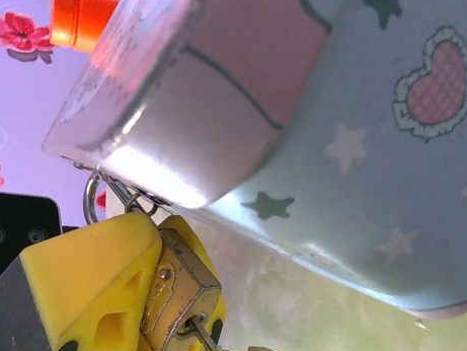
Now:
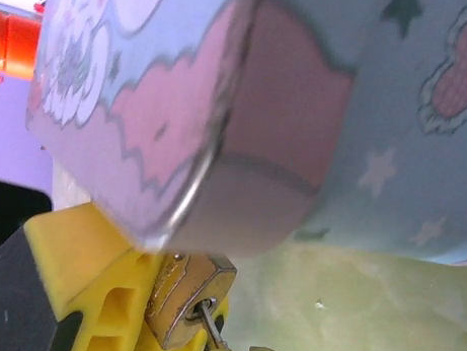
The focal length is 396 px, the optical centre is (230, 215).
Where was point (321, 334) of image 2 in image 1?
out of view
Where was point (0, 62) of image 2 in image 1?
[72, 38]
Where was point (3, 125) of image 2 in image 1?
[59, 90]
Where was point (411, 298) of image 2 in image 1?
out of view
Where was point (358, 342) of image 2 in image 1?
out of view
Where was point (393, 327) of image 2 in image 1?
out of view
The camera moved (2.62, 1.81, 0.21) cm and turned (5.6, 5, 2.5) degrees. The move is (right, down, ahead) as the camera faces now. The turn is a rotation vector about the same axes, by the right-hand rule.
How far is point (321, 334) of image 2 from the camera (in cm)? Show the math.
Same point in image 1: out of view, so can't triangulate
Estimated depth ≈ 13.5 cm
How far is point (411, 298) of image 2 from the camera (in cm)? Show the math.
Same point in image 1: out of view, so can't triangulate
Estimated depth ≈ 10.8 cm
